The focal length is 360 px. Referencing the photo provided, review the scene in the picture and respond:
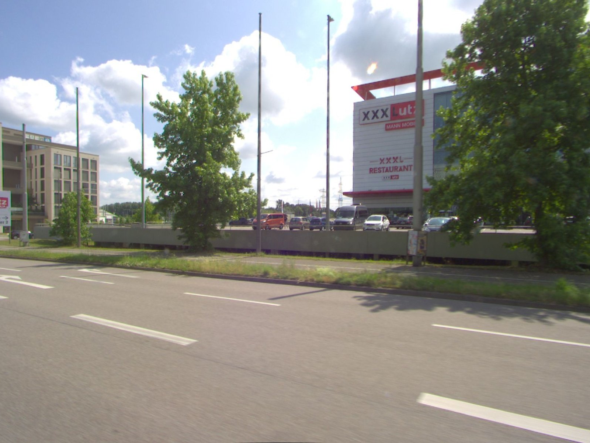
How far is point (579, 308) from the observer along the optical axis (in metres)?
7.38

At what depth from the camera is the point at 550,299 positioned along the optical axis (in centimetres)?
778

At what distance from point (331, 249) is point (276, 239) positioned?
4.02 meters

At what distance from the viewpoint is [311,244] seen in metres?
22.9

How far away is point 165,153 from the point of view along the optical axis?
20.4 m

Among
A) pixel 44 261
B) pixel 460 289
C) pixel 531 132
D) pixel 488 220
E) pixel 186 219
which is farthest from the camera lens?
pixel 186 219

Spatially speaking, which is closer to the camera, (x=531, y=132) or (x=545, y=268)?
(x=531, y=132)

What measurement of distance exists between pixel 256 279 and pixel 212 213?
31.6ft

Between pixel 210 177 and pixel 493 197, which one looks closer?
pixel 493 197

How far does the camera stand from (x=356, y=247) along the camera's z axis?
21.4 m

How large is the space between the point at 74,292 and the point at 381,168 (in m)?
70.2

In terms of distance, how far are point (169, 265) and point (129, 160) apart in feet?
25.7

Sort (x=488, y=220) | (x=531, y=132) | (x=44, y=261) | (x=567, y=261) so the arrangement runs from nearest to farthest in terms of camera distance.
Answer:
(x=531, y=132), (x=567, y=261), (x=488, y=220), (x=44, y=261)

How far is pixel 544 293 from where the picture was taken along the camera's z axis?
804 centimetres

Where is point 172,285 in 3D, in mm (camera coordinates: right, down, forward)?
(-3469, 1749, 10058)

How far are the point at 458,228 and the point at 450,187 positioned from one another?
1581 mm

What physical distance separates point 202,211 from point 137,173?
399 centimetres

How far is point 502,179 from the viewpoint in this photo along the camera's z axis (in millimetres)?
10753

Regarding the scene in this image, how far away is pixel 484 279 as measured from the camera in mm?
10533

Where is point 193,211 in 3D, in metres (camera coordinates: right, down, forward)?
(-5.50, -0.52, 19.31)

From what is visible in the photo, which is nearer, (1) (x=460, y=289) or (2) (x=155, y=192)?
(1) (x=460, y=289)

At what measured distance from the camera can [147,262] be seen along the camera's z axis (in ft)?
47.3

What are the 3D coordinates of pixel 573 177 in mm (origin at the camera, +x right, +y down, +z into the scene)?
(8100, -1229, 10963)
